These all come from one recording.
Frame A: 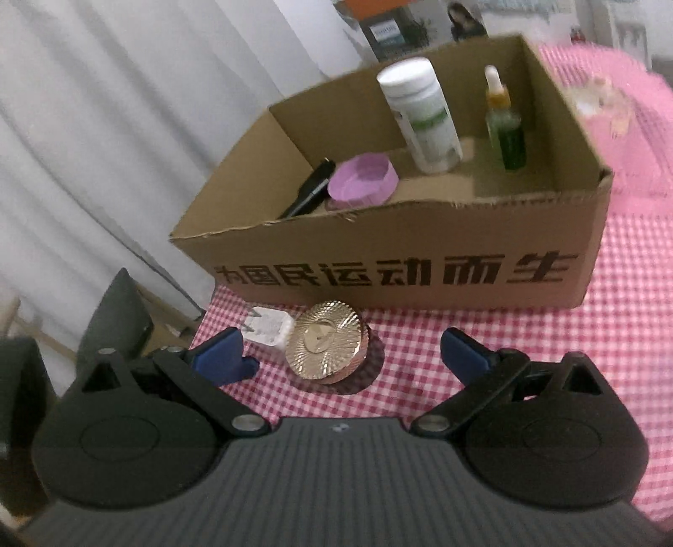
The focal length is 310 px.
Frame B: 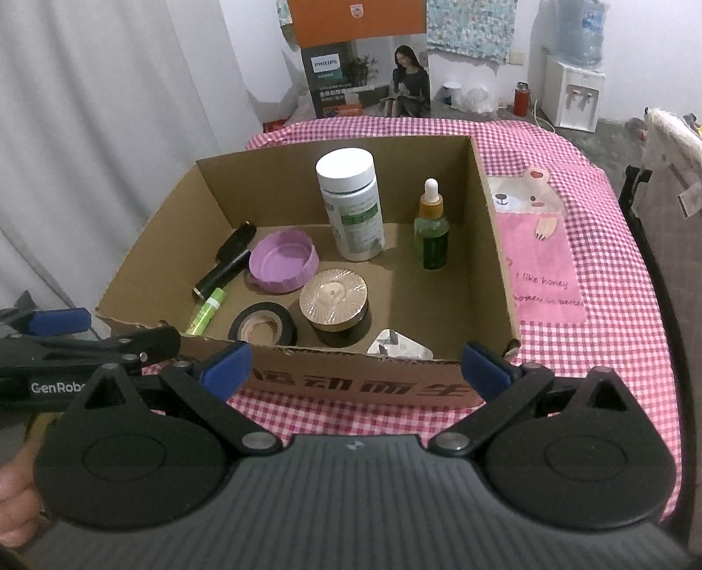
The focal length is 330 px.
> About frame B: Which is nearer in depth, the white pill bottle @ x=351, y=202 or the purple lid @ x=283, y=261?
white pill bottle
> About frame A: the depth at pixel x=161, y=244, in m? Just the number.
1.109
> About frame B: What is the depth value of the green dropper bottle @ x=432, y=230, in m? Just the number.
0.282
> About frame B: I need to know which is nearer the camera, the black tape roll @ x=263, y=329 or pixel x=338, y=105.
black tape roll @ x=263, y=329
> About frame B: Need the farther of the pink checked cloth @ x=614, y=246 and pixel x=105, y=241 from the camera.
pixel x=105, y=241
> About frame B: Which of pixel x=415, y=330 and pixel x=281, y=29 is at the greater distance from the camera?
pixel x=281, y=29
